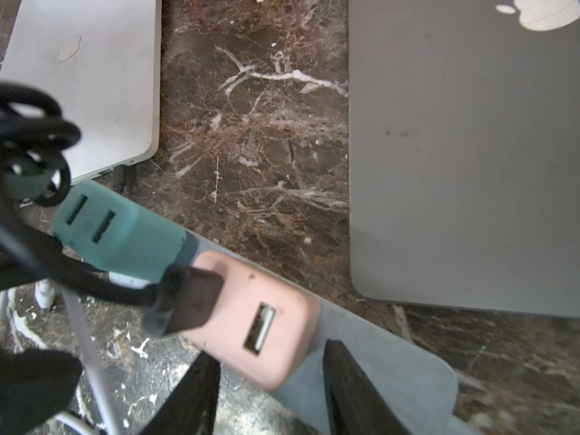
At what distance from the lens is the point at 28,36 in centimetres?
26.3

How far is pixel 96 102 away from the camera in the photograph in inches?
8.00

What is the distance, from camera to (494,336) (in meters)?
0.119

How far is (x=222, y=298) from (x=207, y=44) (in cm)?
23.0

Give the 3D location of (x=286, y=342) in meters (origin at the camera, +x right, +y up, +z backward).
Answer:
(-0.001, -0.031, -0.066)

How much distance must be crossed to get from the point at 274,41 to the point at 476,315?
0.220m

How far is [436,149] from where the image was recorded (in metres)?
0.135

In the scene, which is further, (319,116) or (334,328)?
(319,116)

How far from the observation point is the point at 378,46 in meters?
0.161

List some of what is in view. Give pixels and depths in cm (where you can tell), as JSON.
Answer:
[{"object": "teal adapter", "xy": [118, 234], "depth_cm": 8.5}, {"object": "soft black lead", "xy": [114, 291]}, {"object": "pink charger block", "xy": [254, 320], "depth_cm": 6.8}, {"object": "silver laptop", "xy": [88, 75], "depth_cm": 21.7}, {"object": "grey power strip", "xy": [389, 368], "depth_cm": 9.9}, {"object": "black USB plug", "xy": [189, 305]}]

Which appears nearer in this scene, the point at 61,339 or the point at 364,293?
the point at 364,293

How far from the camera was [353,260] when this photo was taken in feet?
0.415

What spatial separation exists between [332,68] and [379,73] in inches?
1.55

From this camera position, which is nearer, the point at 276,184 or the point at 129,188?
the point at 276,184

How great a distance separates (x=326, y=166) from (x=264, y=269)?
72mm

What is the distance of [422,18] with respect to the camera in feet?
0.527

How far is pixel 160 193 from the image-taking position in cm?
17.9

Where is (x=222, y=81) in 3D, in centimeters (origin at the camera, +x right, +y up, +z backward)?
(-5.7, 10.6, -19.9)
